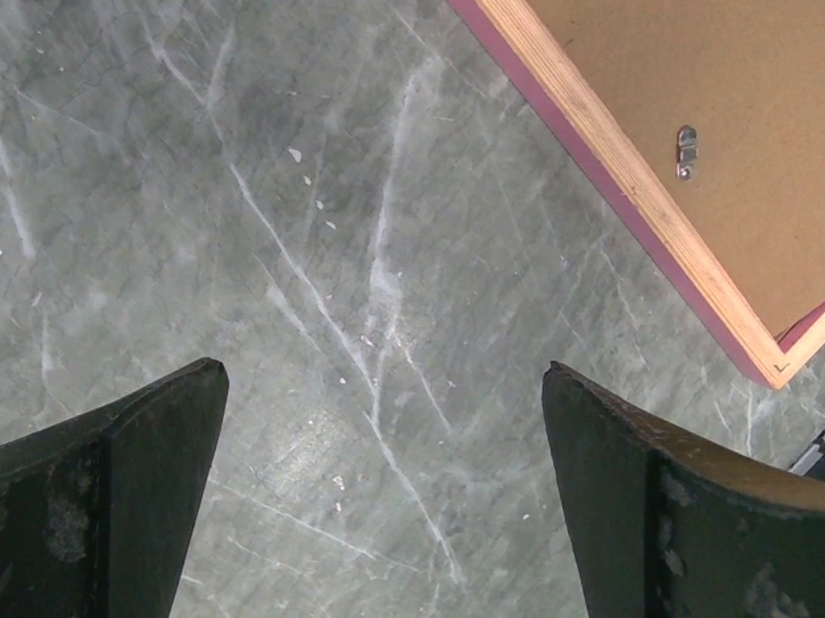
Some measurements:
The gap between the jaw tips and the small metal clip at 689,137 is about 188 mm.
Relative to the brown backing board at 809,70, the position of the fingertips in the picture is lower.
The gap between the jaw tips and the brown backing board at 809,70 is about 255 mm.
